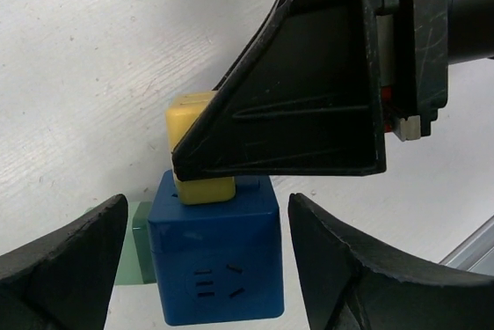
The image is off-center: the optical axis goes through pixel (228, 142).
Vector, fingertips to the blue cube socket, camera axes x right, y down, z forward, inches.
(0.2, 0.9, -0.3)

